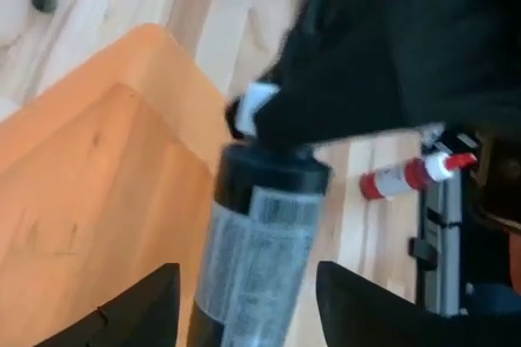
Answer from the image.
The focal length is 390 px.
The distance from the fingertips to the white cap at column 259, row 91 is 53 millimetres.
